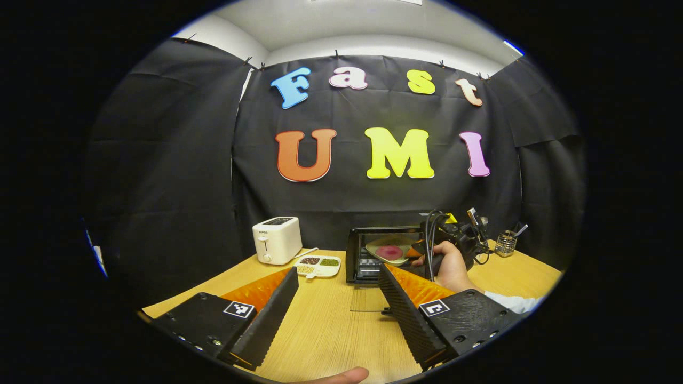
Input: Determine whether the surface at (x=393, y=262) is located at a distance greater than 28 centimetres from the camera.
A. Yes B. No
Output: A
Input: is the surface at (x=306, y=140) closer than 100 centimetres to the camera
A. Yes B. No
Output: A
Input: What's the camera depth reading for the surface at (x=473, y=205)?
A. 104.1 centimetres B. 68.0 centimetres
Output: B
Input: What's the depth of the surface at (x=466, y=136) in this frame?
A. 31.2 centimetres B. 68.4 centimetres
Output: B
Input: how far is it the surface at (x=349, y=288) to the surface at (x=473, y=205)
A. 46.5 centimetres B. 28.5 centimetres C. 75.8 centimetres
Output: C
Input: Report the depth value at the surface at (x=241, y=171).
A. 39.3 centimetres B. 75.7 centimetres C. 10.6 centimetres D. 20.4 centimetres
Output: B
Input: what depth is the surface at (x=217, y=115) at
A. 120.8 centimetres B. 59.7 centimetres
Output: B
